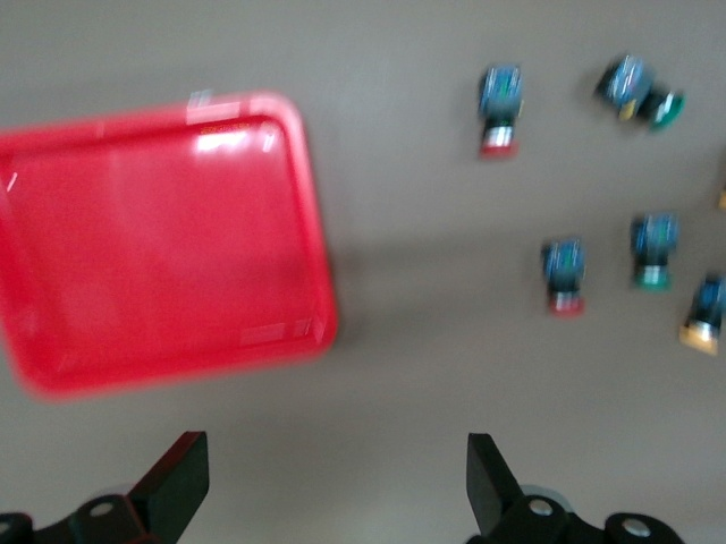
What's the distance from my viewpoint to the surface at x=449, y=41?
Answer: 42.4 centimeters
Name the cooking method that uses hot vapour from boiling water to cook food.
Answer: Steaming
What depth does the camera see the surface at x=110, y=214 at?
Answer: 44.3 centimeters
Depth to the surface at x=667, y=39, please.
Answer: 43.4 centimeters
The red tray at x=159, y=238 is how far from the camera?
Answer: 45.2 centimeters
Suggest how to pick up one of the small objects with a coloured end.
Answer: Grip gently across its narrow body
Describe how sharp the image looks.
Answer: The image is rather blurry, especially around the objects on the surface.
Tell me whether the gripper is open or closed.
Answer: The gripper is open, with its two fingers spread wide apart.
